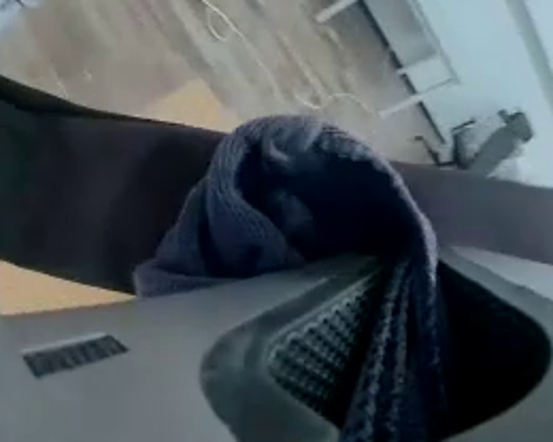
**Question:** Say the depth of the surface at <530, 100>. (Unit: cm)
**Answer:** 237.0 cm

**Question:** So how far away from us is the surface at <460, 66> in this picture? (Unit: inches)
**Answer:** 99.0 in

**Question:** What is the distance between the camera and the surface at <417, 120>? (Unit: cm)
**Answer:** 295.3 cm

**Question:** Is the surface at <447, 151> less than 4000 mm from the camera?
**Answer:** yes

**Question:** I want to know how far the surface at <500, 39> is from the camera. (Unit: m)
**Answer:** 2.100 m

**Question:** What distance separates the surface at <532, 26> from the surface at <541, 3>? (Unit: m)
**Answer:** 0.247 m

